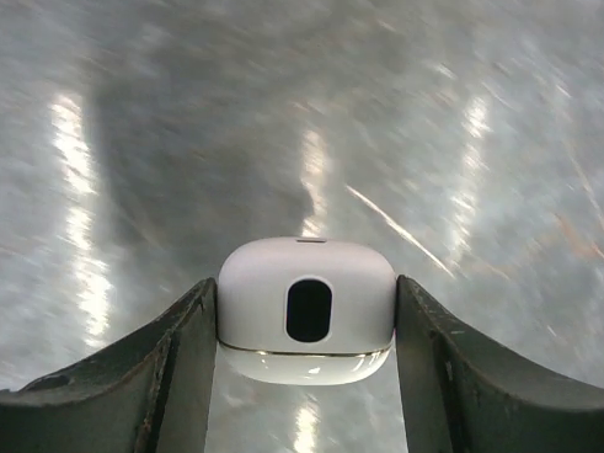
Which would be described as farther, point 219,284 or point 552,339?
point 552,339

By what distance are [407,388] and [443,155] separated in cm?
10.5

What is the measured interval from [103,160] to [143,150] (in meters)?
0.013

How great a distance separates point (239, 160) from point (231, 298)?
5.8cm

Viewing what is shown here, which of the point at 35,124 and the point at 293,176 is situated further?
the point at 293,176

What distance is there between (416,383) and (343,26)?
0.120m

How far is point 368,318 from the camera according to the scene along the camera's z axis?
134 mm

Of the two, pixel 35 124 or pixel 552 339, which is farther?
pixel 552 339

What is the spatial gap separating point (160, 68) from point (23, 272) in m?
0.082

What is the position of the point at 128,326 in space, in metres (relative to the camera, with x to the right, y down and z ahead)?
(-0.064, 0.037, 0.180)

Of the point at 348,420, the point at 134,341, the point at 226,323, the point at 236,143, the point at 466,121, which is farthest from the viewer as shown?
the point at 348,420

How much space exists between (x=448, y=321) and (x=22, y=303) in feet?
0.464

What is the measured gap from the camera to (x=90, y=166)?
15.8 centimetres

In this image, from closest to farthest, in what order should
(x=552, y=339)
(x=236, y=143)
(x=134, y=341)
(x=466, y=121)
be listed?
(x=134, y=341)
(x=236, y=143)
(x=466, y=121)
(x=552, y=339)

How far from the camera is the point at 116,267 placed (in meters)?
0.171

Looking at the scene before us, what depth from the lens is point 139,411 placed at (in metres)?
0.076

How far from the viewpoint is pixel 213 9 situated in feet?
0.503

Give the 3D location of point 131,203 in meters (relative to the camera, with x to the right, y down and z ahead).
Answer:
(-0.058, -0.008, 0.166)

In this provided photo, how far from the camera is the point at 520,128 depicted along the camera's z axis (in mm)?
201

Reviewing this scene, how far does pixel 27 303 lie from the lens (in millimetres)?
166

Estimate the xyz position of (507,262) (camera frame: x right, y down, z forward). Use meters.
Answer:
(0.096, 0.017, 0.222)

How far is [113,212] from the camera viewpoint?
0.541 ft

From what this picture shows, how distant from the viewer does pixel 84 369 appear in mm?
81
